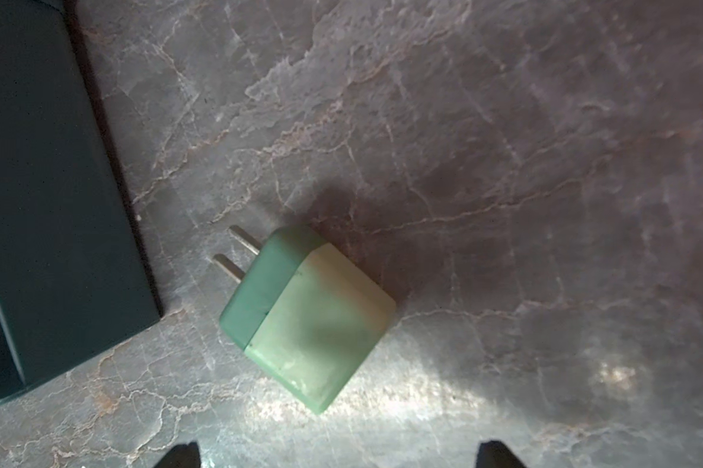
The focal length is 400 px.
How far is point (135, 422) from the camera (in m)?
0.186
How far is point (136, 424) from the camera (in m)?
0.185
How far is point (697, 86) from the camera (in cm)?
10.9
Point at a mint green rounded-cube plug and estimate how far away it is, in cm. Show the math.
Location: (309, 316)
Edges: (250, 267), (362, 362)
Size in pixels = √((362 − 250)² + (362 − 267)²) = 147 px
True size ≈ 4.4 cm
Depth = focal length × true size / size in pixels = 400 × 4.4 / 147 = 12.0 cm
